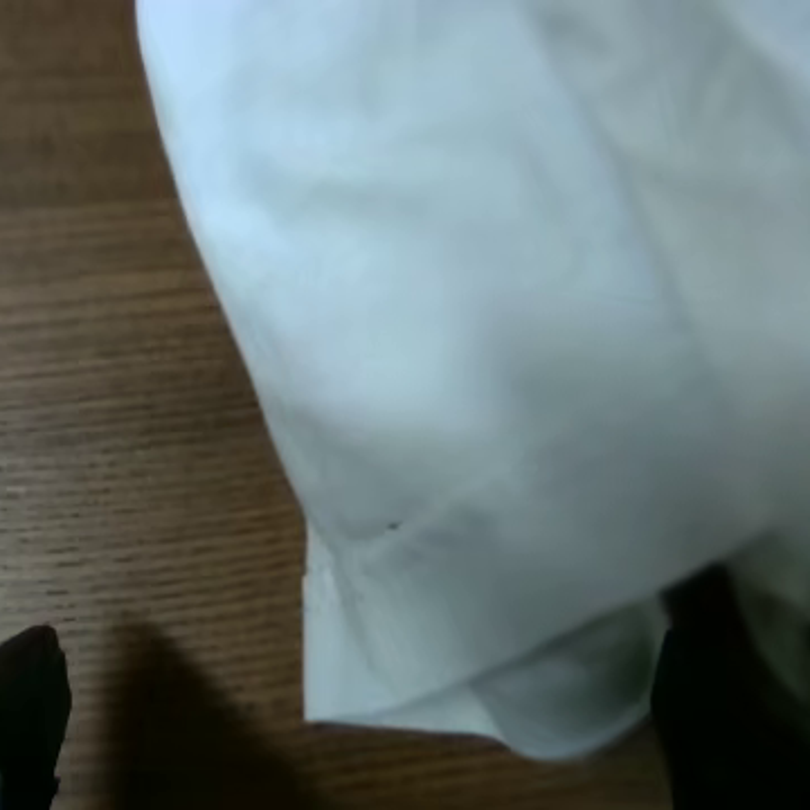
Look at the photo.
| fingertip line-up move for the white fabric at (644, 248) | 5.4 cm right, then 3.8 cm up |
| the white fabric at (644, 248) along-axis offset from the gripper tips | 6.8 cm |
